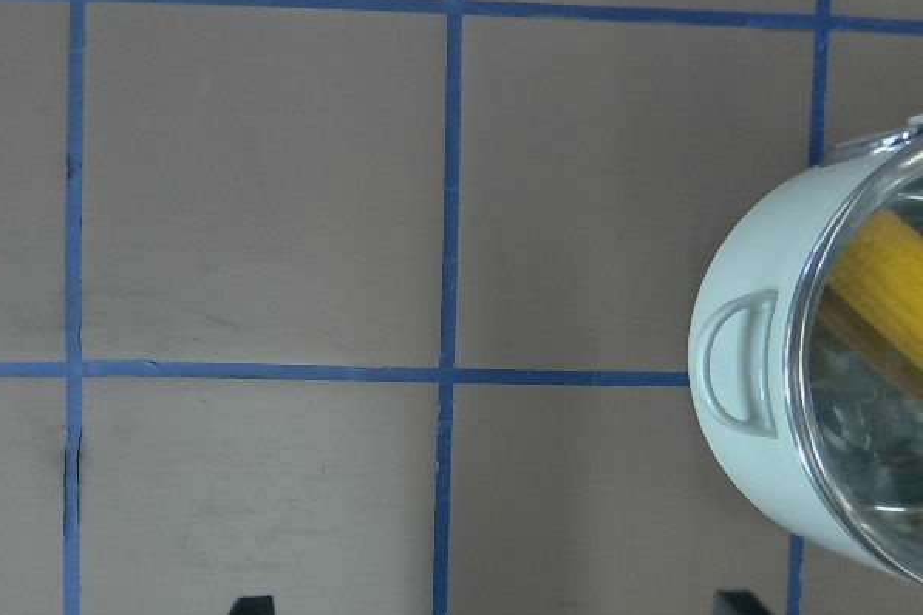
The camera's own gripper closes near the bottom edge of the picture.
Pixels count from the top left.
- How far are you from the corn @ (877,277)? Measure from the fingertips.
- 33.3 centimetres
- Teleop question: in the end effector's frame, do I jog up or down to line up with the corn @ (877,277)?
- up
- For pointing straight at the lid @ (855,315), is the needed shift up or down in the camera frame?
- up
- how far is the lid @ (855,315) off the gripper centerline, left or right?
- right 23.2 centimetres
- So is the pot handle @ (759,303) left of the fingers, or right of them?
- right
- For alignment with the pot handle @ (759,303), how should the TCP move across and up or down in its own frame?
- right 15.1 centimetres / up 6.1 centimetres
